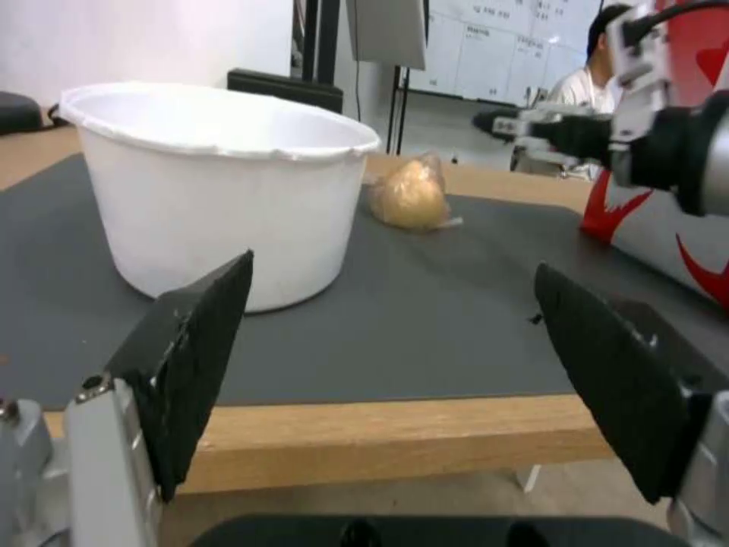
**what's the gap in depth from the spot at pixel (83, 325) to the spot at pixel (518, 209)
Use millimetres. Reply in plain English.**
The distance from the camera to the spot at pixel (518, 209) minus the distance to the spot at pixel (83, 325) comes out to 398 mm.

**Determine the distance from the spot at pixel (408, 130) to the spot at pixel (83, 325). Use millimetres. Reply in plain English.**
The segment joining the spot at pixel (408, 130) and the spot at pixel (83, 325) has a length of 2931 mm.

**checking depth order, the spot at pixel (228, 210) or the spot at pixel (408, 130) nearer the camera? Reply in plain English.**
Of the spot at pixel (408, 130) and the spot at pixel (228, 210), the one nearer the lens is the spot at pixel (228, 210).

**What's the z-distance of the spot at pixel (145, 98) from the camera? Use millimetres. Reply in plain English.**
The spot at pixel (145, 98) has a depth from the camera of 347 mm.

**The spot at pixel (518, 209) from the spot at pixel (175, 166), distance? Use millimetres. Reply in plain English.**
The straight-line distance between the spot at pixel (518, 209) and the spot at pixel (175, 166) is 572 mm.

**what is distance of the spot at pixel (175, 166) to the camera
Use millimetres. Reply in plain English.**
The camera is separated from the spot at pixel (175, 166) by 223 mm.

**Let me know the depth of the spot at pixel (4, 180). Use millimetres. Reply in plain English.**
The photo places the spot at pixel (4, 180) at a depth of 399 mm.

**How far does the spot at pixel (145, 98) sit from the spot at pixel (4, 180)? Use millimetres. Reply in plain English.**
Going straight from the spot at pixel (4, 180) to the spot at pixel (145, 98) covers 199 mm.

